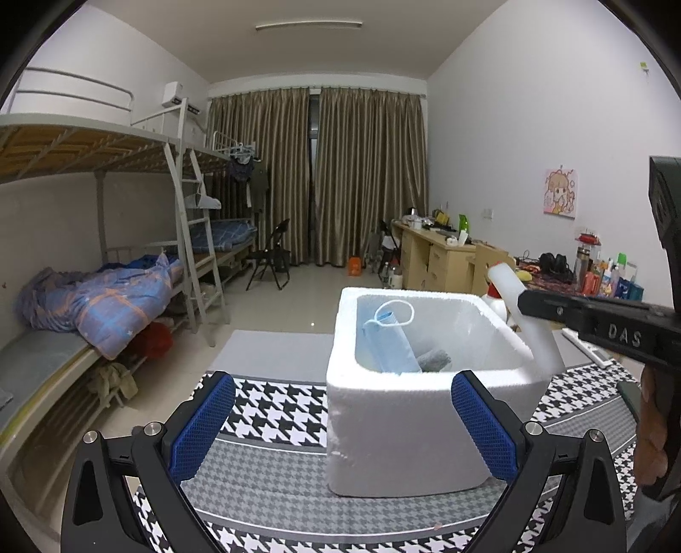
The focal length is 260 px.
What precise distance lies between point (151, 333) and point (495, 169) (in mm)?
2910

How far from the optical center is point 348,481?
0.629ft

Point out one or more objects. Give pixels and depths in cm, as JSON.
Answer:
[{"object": "foam box", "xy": [408, 408], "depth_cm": 15.3}, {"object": "blue face mask", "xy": [390, 340], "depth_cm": 29.7}]

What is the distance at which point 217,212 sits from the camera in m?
3.47

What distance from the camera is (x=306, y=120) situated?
3087 mm

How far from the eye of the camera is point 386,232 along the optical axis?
123.58 inches

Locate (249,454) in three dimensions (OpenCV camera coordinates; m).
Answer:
(-0.106, 0.182, 0.248)

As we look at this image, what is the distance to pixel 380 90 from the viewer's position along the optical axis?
2.93m

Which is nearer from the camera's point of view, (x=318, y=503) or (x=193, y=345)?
(x=318, y=503)

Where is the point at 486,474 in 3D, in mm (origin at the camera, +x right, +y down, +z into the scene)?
(146, 181, 189)

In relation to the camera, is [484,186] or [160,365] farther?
[484,186]

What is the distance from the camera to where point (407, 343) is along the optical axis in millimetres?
296

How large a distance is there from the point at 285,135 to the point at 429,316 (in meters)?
3.77

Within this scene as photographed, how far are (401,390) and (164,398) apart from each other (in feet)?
5.06

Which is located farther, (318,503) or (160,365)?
(160,365)

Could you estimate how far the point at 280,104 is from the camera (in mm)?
2964

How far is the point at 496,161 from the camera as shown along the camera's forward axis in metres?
1.74

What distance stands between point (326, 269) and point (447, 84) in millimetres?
3108
